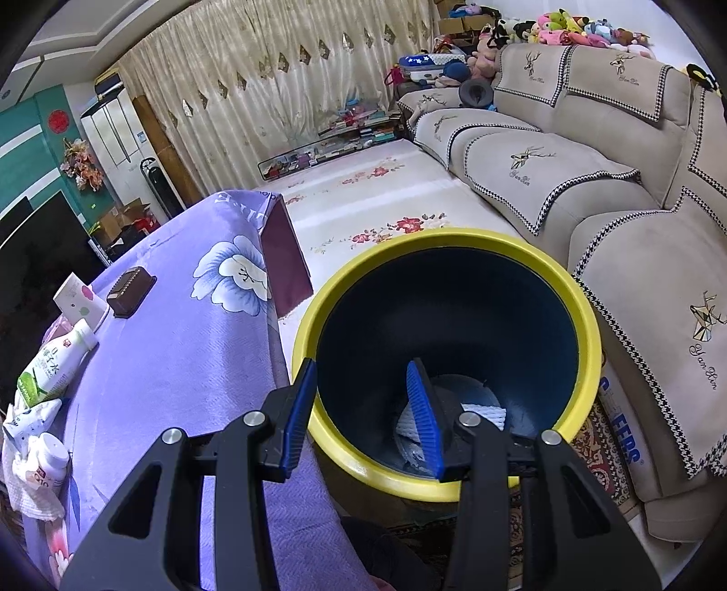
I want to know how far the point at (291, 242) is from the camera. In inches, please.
19.9in
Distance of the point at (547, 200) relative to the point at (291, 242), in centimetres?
69.8cm
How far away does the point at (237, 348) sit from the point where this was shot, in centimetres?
17.8cm
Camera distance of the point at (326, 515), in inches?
4.4in
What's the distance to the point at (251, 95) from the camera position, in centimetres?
195.2cm
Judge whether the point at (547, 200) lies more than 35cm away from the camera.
yes
